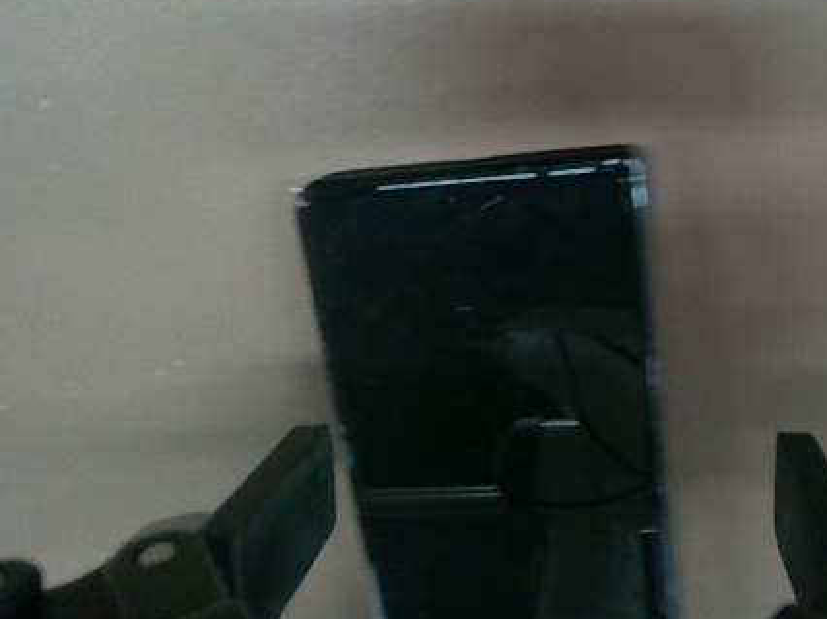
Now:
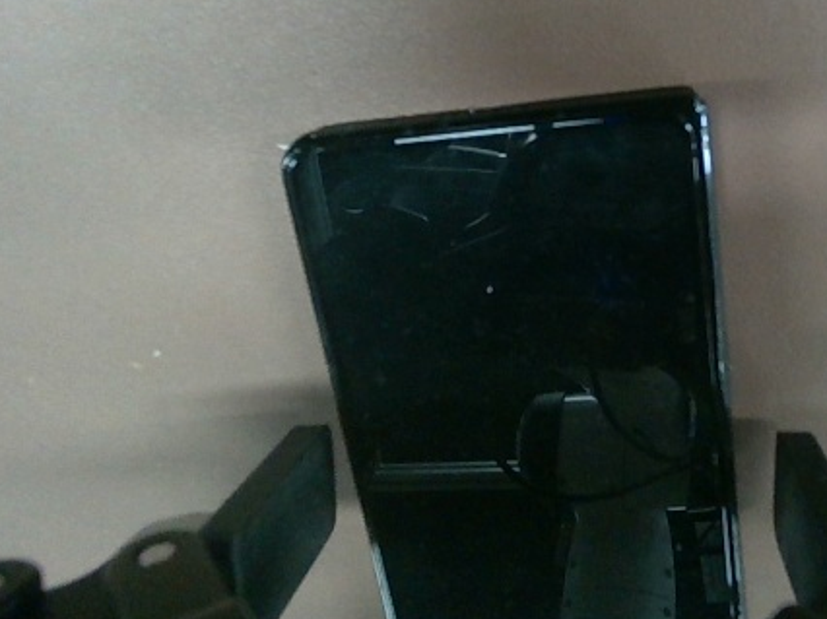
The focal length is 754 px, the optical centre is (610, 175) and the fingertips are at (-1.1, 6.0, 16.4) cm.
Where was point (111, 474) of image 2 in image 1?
[123, 457]
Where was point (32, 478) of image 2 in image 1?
[51, 461]
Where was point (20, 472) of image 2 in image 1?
[41, 456]
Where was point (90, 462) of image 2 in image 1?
[104, 447]
